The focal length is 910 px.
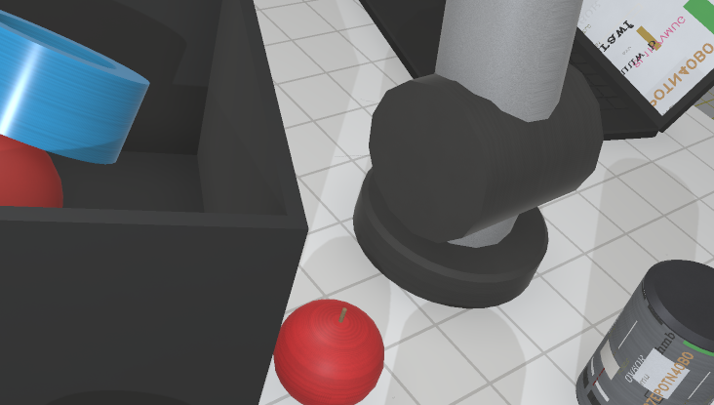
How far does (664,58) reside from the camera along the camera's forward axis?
34.93 inches

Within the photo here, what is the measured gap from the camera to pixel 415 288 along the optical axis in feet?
2.064

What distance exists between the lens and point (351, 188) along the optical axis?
70.9cm

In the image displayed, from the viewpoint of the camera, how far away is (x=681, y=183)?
82.8 centimetres

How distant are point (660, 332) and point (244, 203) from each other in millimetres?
249

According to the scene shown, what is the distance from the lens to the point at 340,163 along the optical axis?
729 millimetres

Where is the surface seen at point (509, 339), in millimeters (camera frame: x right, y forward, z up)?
(106, 629, -95)

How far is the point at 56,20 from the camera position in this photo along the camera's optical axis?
23.12 inches

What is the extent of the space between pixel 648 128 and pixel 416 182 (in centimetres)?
35.6

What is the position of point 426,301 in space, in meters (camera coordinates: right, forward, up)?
(0.049, 0.637, -0.069)

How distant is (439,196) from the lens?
59.0 centimetres

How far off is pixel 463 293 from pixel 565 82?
6.21 inches

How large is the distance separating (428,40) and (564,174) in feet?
1.043

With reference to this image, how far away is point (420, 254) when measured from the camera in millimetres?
619

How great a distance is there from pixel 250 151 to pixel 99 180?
0.630 feet

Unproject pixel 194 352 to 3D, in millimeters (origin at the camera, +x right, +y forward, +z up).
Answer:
(-81, 451, -75)

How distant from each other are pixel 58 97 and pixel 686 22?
0.649 m

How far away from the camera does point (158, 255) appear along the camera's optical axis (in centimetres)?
39.9
